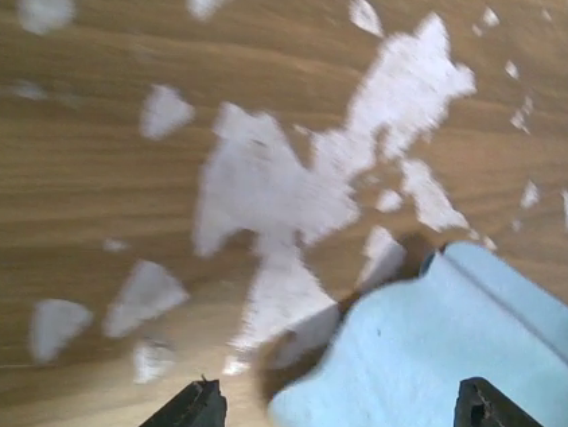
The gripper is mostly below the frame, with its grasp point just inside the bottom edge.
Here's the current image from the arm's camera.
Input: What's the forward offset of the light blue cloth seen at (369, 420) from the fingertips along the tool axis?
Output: 3.7 cm in the pointing direction.
